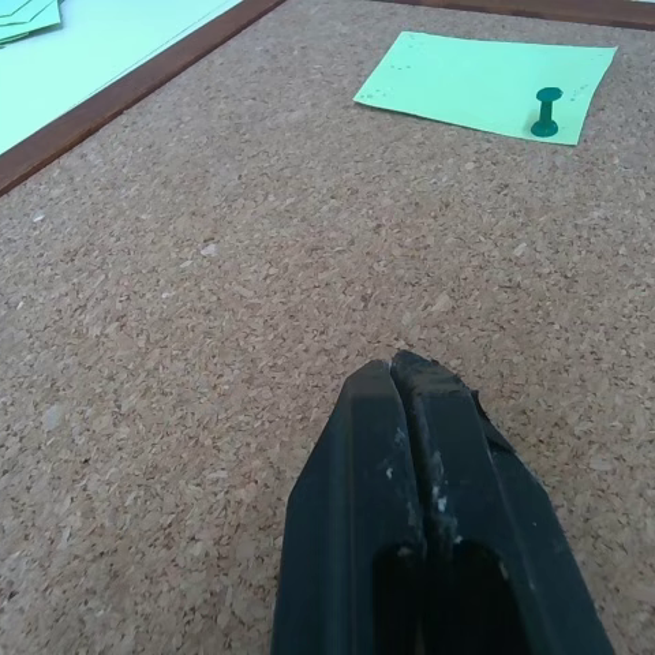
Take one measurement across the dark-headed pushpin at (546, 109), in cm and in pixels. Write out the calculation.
Physical span ≈ 1.3 cm
Edges: (543, 137), (549, 88)
Span in the image = √((549 - 543)² + (137 - 88)²) = 49 px
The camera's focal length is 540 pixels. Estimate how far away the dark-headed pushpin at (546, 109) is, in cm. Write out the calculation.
Depth = focal length × physical span / span in the image = 540 × 1.3 / 49 = 14.3 cm
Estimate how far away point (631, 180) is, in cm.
14.0
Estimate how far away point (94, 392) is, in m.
0.113
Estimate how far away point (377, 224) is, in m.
0.138
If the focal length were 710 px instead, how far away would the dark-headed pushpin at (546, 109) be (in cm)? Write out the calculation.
Depth = focal length × physical span / span in the image = 710 × 1.3 / 49 = 18.8 cm
